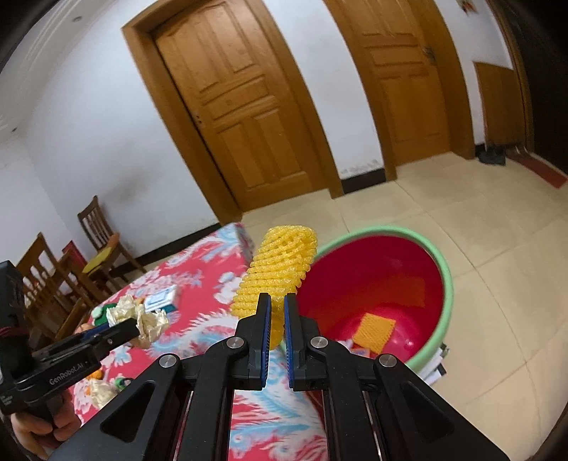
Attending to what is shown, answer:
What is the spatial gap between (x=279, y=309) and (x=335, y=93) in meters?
1.44

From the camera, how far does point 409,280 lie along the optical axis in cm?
32.8

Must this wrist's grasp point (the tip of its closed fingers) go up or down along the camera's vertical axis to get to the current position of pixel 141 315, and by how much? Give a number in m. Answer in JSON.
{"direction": "down", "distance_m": 0.030}

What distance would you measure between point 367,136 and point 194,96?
133.2 cm

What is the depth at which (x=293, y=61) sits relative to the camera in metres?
1.00

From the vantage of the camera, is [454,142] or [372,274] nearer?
[372,274]

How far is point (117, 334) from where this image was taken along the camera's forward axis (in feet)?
0.45

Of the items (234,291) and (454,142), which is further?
(454,142)

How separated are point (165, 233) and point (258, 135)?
3.817 feet

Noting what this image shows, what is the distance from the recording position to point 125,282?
1.92 metres

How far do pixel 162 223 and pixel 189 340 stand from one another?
1744mm

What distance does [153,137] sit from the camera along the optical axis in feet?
4.22

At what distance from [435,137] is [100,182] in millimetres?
2994

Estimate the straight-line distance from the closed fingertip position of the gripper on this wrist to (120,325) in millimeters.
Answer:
146

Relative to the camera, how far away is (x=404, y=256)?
0.31 meters

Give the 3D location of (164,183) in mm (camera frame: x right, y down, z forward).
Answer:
(-892, -464, 1513)

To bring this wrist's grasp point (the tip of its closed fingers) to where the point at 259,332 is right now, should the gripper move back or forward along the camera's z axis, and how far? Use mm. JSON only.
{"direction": "back", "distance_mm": 44}

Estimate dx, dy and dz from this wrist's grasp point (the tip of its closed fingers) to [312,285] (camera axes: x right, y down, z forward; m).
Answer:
(0.056, 0.035, 0.233)

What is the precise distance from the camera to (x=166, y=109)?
117.6cm

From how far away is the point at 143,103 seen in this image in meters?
1.12

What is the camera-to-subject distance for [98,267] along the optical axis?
136.6cm

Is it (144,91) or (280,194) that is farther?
(280,194)

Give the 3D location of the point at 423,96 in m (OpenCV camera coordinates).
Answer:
(1.177, -1.191, 1.195)

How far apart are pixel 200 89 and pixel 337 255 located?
5.550ft

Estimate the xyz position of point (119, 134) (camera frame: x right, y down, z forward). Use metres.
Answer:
(-1.250, -0.854, 1.231)

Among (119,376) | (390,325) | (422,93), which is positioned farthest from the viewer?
(422,93)

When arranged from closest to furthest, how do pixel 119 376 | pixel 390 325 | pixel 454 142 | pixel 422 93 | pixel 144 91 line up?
pixel 119 376 < pixel 390 325 < pixel 144 91 < pixel 422 93 < pixel 454 142
